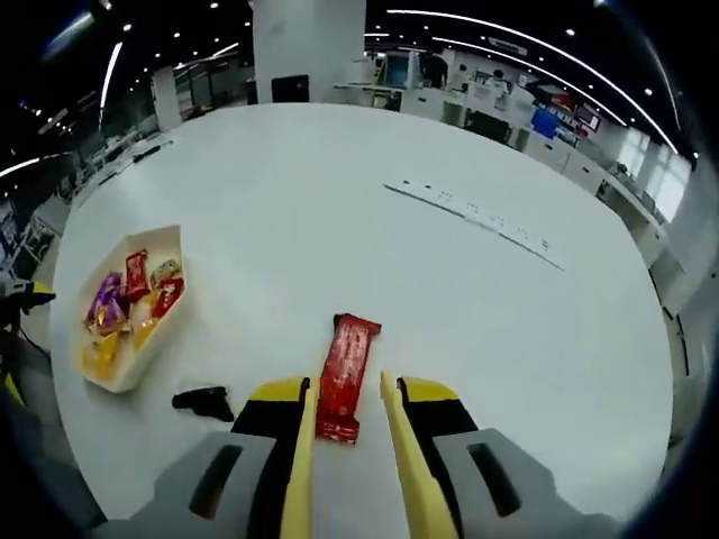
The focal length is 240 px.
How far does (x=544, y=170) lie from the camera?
51.2 cm

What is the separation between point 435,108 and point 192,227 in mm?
2155

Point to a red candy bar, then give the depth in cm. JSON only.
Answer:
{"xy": [344, 376], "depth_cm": 14.7}

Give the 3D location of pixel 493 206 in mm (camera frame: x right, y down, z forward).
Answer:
(218, -109, 318)

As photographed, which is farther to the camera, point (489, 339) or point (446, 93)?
point (446, 93)

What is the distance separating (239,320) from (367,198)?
0.223 m

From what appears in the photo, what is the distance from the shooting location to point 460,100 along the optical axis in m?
1.495

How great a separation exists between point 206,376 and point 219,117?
1324 millimetres

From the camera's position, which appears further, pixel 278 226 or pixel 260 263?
pixel 278 226

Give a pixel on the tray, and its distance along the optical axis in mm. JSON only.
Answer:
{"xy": [169, 241], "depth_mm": 223}

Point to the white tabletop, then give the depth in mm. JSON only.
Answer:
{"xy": [337, 191], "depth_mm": 319}

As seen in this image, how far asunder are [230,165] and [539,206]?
61.8 cm

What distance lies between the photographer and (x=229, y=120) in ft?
2.532

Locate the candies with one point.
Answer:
[126, 309]

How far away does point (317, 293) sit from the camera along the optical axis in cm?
20.6

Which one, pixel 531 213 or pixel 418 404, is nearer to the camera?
pixel 418 404

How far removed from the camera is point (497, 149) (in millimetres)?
551

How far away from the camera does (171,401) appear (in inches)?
5.06

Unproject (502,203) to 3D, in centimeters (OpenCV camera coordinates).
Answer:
(24.5, -11.9, 32.7)

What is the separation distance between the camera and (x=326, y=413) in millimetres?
131

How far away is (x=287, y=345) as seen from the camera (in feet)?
0.568
